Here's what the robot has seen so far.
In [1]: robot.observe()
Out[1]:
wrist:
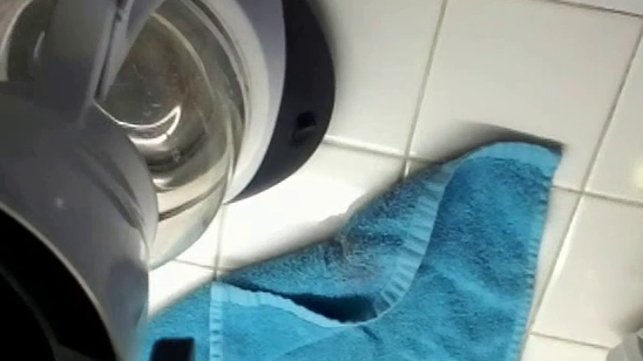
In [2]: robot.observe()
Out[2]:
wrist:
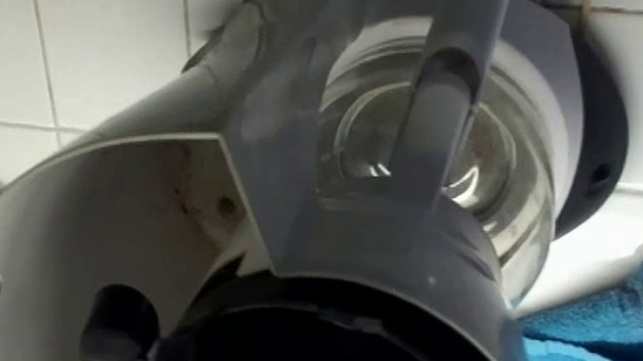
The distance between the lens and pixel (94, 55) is 60.3 centimetres.
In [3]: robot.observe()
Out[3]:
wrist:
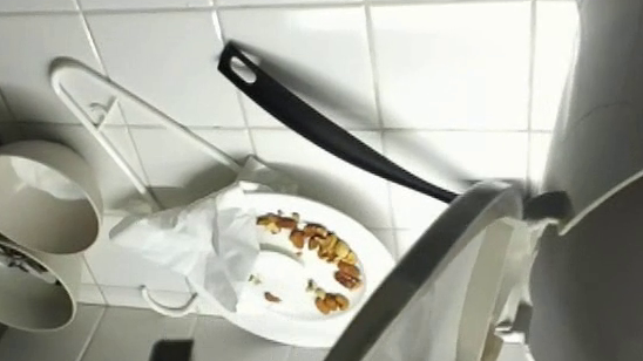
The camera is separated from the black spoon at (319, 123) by 64.7 centimetres.
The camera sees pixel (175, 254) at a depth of 76.2 centimetres.
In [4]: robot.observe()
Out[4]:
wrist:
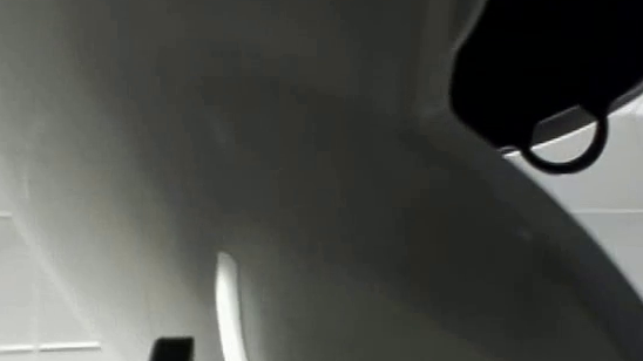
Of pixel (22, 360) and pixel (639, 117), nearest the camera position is pixel (22, 360).
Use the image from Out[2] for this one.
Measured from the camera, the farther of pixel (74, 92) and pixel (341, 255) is pixel (74, 92).
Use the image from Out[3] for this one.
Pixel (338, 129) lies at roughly 64.8 centimetres from the camera.
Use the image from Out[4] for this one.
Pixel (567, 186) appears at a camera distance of 78.4 centimetres.
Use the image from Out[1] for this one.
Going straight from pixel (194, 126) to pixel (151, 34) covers 5.7 centimetres.
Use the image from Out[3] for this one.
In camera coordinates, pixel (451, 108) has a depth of 64.9 centimetres.
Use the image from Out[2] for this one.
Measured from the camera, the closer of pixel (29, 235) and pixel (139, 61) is pixel (29, 235).
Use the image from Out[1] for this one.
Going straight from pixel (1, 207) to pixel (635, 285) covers 45.3 centimetres.
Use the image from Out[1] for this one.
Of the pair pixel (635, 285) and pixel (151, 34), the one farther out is pixel (635, 285).
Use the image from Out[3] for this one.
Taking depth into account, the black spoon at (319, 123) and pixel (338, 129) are 1.5 centimetres apart.
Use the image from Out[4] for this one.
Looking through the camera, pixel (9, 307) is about 59.6 centimetres away.
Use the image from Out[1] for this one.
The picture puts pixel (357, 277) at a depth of 56.7 centimetres.
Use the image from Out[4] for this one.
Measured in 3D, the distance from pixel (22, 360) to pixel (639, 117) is 60.6 centimetres.
